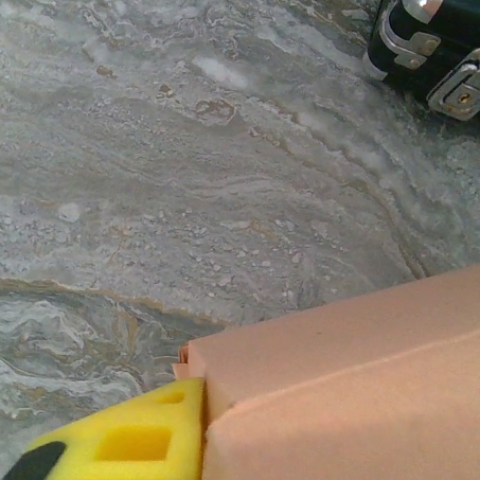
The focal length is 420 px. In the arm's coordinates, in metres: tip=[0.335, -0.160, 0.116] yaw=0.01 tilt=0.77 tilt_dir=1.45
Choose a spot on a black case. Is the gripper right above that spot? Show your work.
Black case: pixel (459, 47)
Where the gripper would land: (184, 388)
Error right in the image: about 0.125 m
Error up in the image: about 0.152 m
Image right, in the arm's axes = (cos(yaw), sin(yaw)) = (cos(0.01), sin(0.01)) = (1.000, 0.010)
Image up, in the arm's axes = (-sin(yaw), cos(yaw)) = (-0.010, 1.000)
Move = error right * image right + error up * image up = 0.125 * (1.000, 0.010) + 0.152 * (-0.010, 1.000) = (0.123, 0.153) m
New position = tip + move = (0.335, -0.160) + (0.123, 0.153) = (0.458, -0.007) m
Length of the move = sqrt(0.123^2 + 0.153^2) = 0.196 m
Lined up (within 0.02 m)? 0.196 >= 0.02, so no
